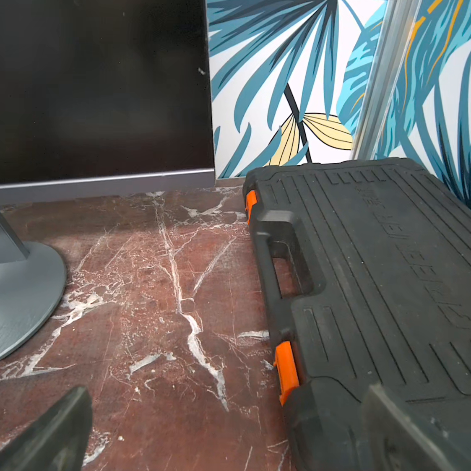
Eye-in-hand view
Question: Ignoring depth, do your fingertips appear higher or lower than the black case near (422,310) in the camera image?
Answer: lower

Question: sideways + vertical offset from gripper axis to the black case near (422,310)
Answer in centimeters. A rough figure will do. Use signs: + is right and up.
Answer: 17, -8

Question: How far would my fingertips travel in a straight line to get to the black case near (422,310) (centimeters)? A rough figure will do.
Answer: 24

